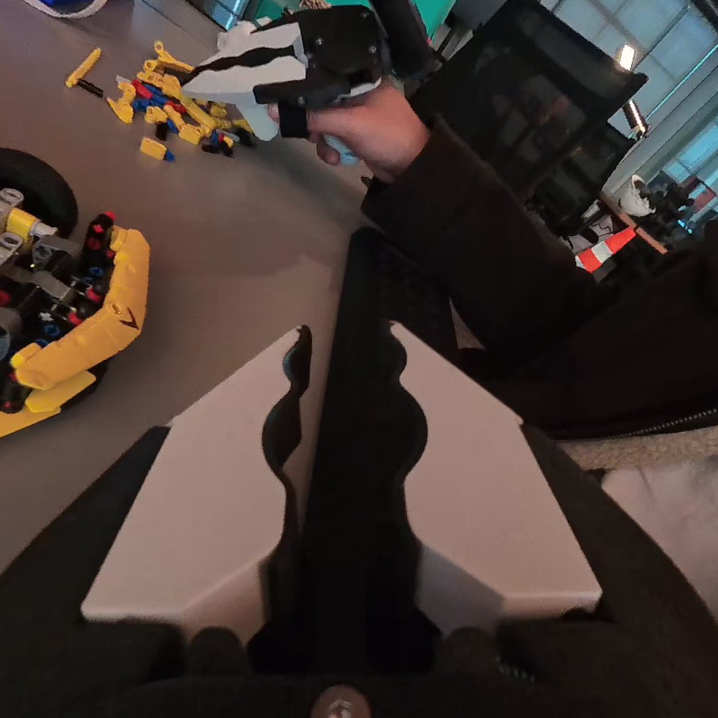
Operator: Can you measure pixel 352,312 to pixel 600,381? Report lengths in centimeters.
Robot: 18.0 cm
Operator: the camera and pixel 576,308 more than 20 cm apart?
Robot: yes
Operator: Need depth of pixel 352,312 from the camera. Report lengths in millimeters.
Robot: 333 mm
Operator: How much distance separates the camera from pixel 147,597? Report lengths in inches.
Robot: 2.5 in
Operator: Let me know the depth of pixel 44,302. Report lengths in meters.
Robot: 0.177 m
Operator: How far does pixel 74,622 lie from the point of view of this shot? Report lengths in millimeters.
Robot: 60 mm
